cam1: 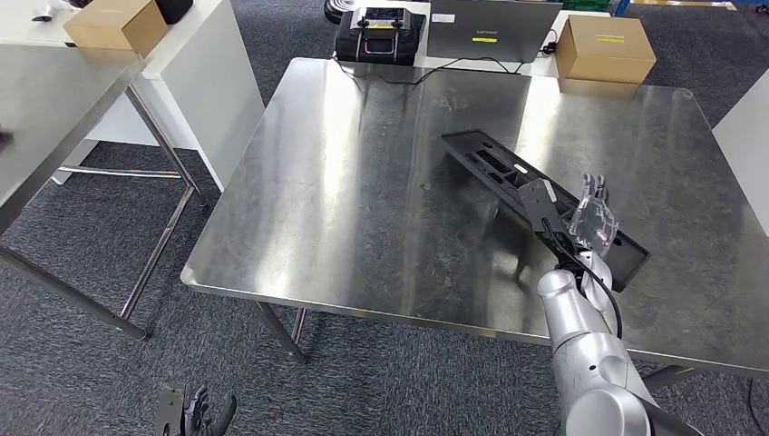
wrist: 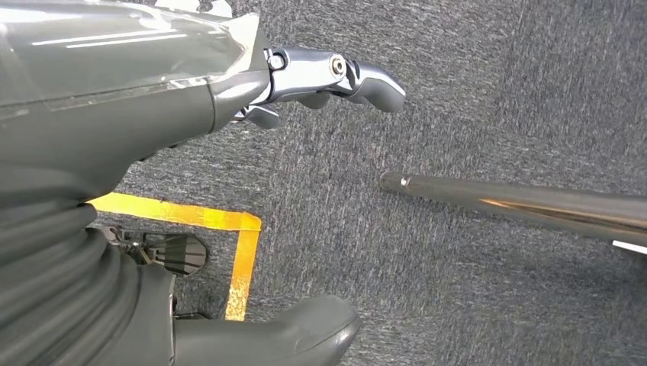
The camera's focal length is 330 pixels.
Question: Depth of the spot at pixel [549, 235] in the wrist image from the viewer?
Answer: around 6.6in

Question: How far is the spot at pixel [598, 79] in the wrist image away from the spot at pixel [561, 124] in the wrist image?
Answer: around 1.0in

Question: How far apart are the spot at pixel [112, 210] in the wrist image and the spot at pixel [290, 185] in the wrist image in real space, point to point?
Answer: around 2.7in

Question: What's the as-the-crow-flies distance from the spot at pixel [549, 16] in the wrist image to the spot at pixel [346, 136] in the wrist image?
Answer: around 4.0in

